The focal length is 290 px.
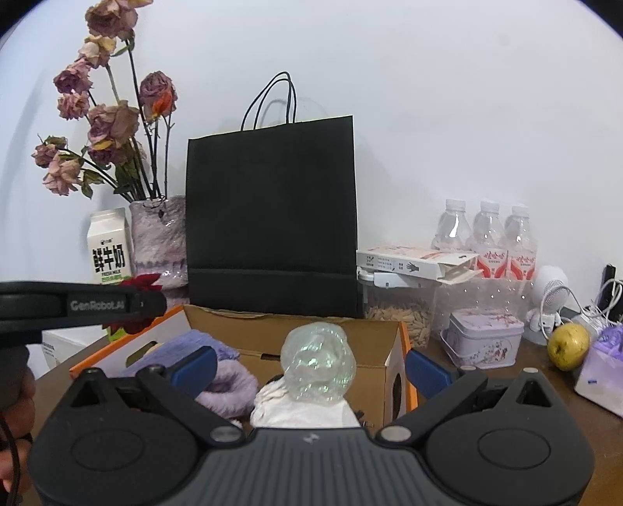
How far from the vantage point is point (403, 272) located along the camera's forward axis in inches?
13.52

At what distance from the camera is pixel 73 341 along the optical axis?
0.706 m

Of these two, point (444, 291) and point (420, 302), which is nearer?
point (420, 302)

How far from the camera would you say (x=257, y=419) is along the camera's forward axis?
20.4 centimetres

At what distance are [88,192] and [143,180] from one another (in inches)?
4.04

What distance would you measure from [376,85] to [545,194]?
35.5cm

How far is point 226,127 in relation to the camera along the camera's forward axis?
45.7cm

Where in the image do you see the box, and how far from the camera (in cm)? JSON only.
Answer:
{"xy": [374, 354], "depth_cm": 36.3}

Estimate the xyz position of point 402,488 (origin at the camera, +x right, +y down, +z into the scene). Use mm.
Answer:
(16, 36, 39)

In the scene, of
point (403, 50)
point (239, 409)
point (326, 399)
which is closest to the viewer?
point (326, 399)

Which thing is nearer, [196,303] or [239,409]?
[239,409]

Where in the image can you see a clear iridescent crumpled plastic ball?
(317,364)

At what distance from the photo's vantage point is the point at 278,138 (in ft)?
1.125

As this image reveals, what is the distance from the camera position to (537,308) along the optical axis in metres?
0.377

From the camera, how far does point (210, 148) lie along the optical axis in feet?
1.202

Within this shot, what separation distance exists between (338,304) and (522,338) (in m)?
0.341

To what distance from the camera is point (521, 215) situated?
0.373m

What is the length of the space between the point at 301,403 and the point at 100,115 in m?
0.424

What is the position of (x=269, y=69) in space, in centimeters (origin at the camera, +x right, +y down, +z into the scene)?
(-7.6, -37.7, 41.3)
